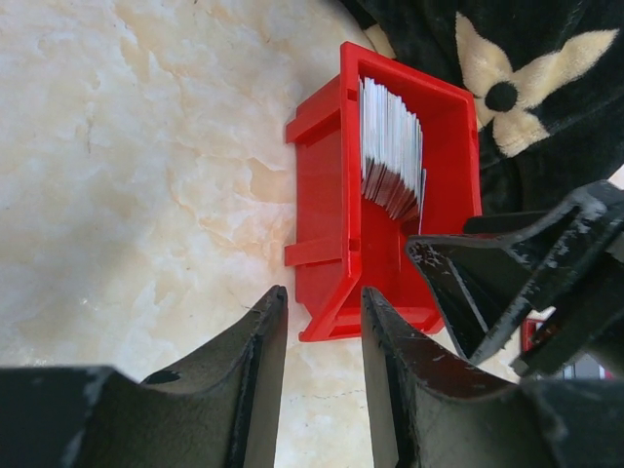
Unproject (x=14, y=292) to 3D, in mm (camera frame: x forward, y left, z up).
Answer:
(212, 149, -30)

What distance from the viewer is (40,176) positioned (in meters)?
0.23

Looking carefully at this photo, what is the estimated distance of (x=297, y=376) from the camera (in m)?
0.29

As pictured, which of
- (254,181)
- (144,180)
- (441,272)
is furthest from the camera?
(254,181)

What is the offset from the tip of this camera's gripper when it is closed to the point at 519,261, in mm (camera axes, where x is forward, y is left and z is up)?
(25, -84, 8)

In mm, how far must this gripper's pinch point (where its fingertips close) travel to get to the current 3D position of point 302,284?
137

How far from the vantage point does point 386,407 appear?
82 mm

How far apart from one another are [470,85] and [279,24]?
0.514ft

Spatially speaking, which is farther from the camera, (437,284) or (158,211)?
(158,211)

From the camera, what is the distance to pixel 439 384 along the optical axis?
0.06 m

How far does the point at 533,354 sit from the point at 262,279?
16.8cm

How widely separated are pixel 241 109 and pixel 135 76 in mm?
70

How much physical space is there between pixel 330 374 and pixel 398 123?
181 mm

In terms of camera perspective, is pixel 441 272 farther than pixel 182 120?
No

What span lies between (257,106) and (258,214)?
3.08 inches

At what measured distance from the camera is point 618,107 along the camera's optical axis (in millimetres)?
308

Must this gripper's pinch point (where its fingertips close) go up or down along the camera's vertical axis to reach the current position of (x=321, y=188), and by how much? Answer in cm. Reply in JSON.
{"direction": "up", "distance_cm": 4.9}

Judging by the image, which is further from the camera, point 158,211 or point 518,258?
point 158,211

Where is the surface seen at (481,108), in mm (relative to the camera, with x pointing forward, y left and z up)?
(346, -141, 104)

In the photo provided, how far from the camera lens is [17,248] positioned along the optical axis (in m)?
0.21

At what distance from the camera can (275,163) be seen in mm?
302

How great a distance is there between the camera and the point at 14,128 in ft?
0.73

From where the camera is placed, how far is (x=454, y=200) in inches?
12.07

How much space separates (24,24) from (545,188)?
38.6cm

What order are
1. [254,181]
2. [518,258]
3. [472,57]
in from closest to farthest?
[518,258] < [254,181] < [472,57]

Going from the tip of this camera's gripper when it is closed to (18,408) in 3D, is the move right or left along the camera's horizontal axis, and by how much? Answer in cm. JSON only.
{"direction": "left", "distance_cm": 2.5}

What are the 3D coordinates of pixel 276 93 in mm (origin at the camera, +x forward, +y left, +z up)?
(310, 26, 104)
